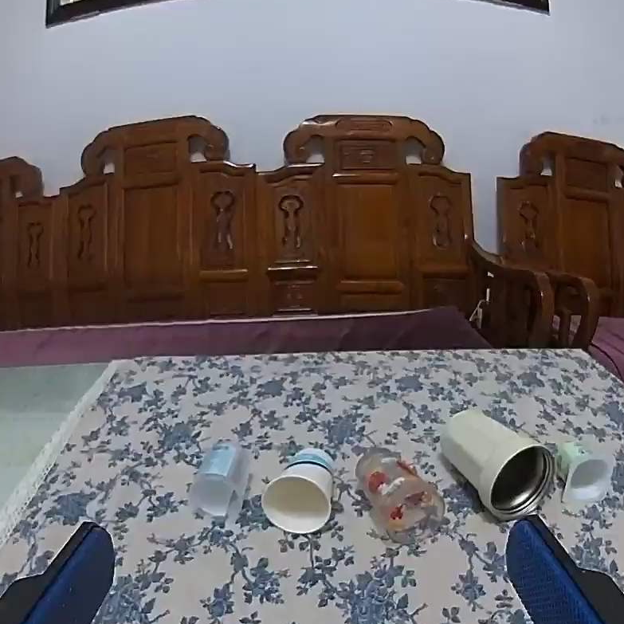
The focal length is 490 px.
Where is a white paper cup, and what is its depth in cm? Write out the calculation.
Position in the image: (300, 499)
Opposite edges: (263, 491), (333, 491)
Span in the image = 333 − 263 = 70 px
Physical span ≈ 7.2 cm
Distance = focal length × physical span ÷ span in the image = 490 × 7.2 ÷ 70 = 50.4 cm
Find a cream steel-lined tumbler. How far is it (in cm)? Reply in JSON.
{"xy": [497, 465], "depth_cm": 47.6}
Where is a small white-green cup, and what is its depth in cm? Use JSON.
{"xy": [583, 471], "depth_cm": 51.4}
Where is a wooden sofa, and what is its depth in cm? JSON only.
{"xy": [233, 242], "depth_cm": 153.1}
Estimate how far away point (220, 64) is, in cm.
137.1
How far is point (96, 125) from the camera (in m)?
1.436
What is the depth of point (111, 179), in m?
1.477
